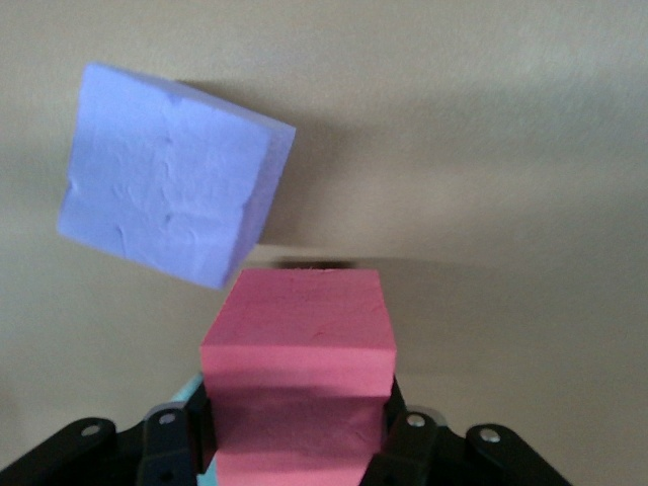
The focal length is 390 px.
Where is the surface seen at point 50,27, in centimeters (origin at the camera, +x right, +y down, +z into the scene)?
(-12.0, -9.5, 16.8)

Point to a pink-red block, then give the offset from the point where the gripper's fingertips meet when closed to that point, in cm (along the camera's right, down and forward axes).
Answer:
(299,324), offset (0.1, -3.7, -3.7)

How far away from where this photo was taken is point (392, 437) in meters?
0.105

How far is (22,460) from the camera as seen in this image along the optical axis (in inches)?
3.73

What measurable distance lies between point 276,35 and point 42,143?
122 millimetres

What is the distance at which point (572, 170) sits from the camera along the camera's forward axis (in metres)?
0.170

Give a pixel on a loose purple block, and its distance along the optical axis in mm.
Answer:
[171,171], 124 mm

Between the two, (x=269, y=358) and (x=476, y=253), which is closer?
(x=269, y=358)

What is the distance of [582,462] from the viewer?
0.216m

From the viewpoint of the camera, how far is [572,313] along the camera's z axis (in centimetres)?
19.0

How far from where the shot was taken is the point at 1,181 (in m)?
0.191

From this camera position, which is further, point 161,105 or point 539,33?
point 539,33

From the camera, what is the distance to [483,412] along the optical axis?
210mm

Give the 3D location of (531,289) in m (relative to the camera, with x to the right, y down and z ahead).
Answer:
(0.098, 0.020, 0.188)

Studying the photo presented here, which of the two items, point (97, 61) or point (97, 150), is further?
point (97, 61)

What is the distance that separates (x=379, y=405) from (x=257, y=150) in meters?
0.088

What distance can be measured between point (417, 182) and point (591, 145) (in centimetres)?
7.5

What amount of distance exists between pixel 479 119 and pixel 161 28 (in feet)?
0.462

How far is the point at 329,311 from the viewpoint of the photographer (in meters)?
0.135
